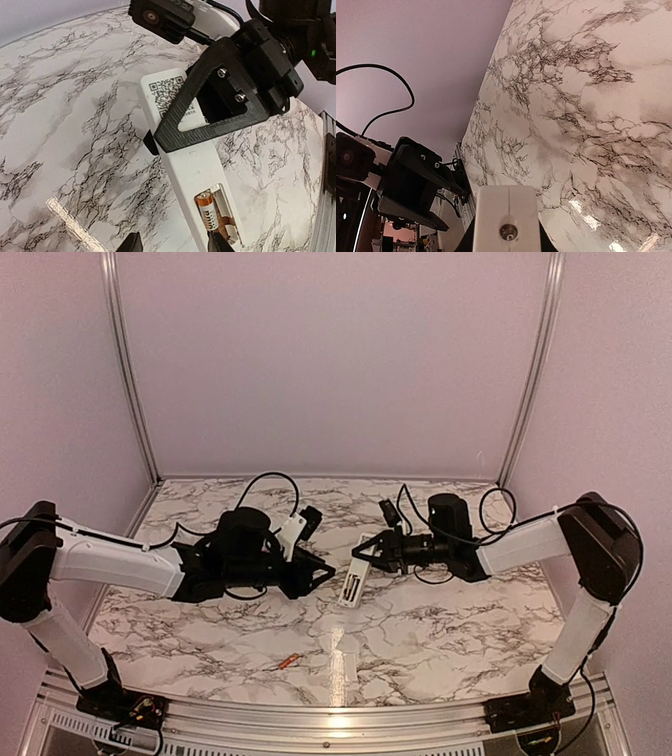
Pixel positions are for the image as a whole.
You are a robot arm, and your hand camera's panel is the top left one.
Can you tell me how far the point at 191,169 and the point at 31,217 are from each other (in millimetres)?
195

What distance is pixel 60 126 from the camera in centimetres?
28.0

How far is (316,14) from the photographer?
0.482ft

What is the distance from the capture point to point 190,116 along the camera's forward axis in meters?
0.14

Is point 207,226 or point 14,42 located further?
point 14,42

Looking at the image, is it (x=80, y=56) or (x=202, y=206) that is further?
(x=80, y=56)

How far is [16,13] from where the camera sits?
366mm

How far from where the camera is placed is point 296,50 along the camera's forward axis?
0.17m

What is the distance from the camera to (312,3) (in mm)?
137

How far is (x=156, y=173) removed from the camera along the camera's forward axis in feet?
0.90

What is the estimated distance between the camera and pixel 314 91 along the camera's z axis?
0.54 m

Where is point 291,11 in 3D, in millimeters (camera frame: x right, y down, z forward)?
(108, -102, 147)

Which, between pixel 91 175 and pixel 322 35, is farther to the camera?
pixel 91 175

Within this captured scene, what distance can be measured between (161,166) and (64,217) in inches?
5.56

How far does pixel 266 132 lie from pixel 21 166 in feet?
1.36

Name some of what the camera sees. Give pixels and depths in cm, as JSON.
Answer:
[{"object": "seated battery", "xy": [205, 206], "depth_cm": 13.1}, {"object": "QR label", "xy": [166, 92], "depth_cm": 14.2}]

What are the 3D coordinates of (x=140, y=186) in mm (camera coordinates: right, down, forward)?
(-35, 76, 256)

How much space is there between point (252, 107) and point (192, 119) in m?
0.04
